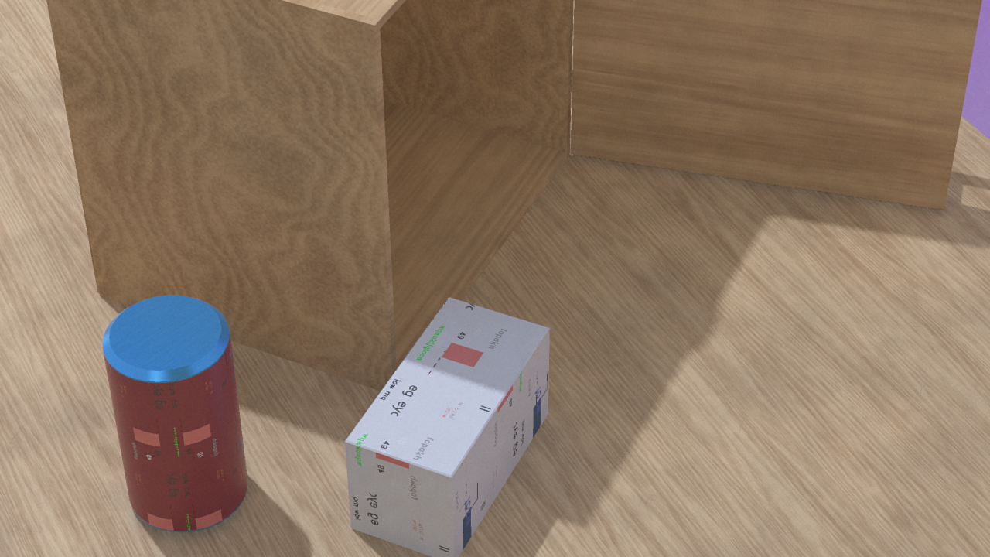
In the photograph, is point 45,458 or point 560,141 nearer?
point 45,458

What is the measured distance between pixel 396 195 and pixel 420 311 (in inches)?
4.51

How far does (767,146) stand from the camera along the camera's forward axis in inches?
52.36

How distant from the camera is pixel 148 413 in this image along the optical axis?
1.061 metres

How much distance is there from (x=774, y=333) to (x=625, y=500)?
0.168 m

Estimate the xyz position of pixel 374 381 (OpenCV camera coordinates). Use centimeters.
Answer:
(-7.1, 6.1, 120.5)

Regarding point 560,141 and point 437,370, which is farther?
point 560,141

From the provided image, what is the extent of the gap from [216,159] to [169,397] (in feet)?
0.524

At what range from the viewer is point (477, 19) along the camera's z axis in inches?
52.54

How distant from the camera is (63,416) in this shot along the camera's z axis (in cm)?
119.3

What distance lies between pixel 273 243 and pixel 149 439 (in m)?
0.152

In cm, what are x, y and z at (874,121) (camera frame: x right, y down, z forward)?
(24.0, -9.9, 129.7)

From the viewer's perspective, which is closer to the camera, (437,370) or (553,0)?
(437,370)

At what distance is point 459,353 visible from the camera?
113.1 cm

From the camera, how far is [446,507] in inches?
42.43

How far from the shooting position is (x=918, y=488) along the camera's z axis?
45.16 inches

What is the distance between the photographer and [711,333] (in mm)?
1244
